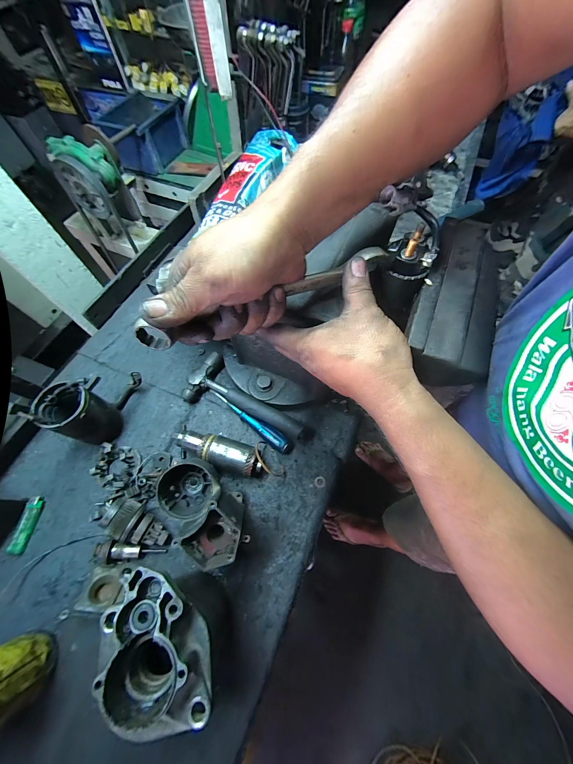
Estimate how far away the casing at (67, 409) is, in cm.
44.0
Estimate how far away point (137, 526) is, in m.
0.39
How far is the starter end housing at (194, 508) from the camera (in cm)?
38.8
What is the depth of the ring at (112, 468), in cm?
44.7
